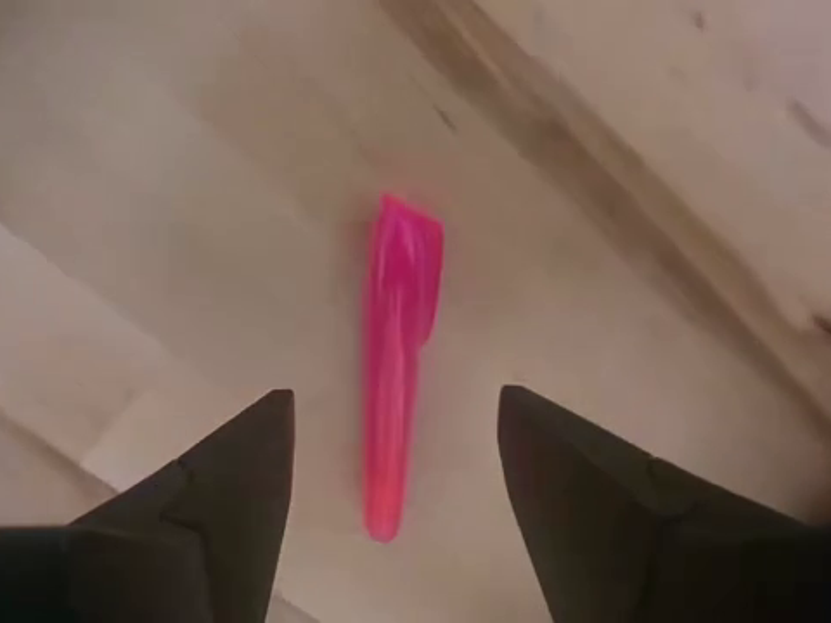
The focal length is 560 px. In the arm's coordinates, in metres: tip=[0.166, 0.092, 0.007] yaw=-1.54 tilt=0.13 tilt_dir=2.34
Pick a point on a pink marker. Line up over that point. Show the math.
Pink marker: pixel (400, 353)
Going straight down, the gripper lands at: (401, 365)
Offset right in the picture ~ 0.000 m
Offset up in the picture ~ 0.003 m
Picture right, in the arm's axes = (cos(yaw), sin(yaw)) = (cos(-1.54), sin(-1.54)) = (0.031, -1.000)
Picture up, in the arm's axes = (-sin(yaw), cos(yaw)) = (1.000, 0.031)
Move = offset right * picture right + offset up * picture up = 0.000 * (0.031, -1.000) + 0.003 * (1.000, 0.031) = (0.003, 0.000) m
New position = tip + move = (0.166, 0.092) + (0.003, 0.000) = (0.169, 0.092) m
Length of the move = sqrt(0.003**2 + 0.000**2) = 0.003 m
Lined up already (within 0.02 m)? 0.003 < 0.02, so yes
